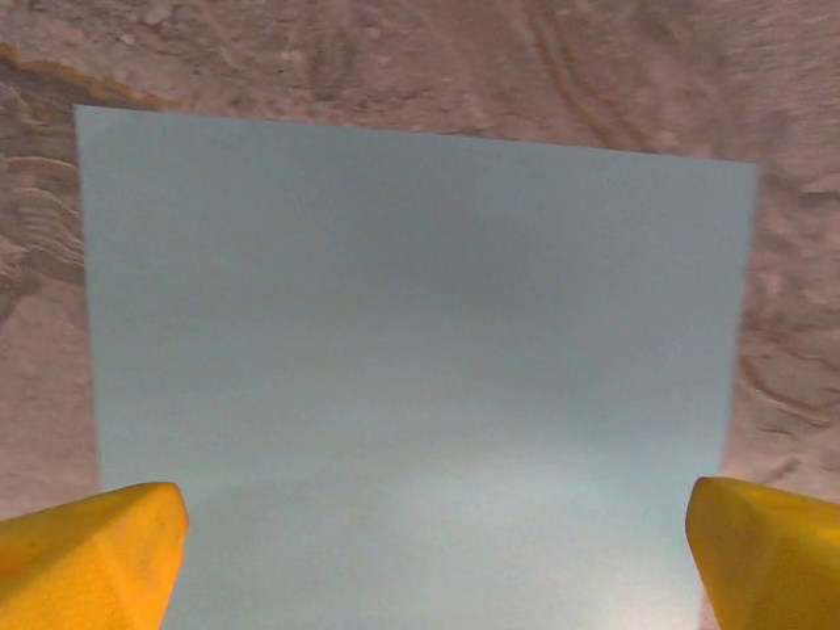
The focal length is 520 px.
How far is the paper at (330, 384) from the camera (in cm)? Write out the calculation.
Physical span ≈ 19.8 cm
Edge pixels: (96, 366), (728, 415)
Span in the image = √((728 - 96)² + (415 - 366)²) = 634 px
Depth = focal length · physical span / span in the image = 520 · 19.8 / 634 = 16.2 cm
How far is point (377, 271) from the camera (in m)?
0.143
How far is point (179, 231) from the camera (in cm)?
13.0
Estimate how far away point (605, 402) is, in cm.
16.7
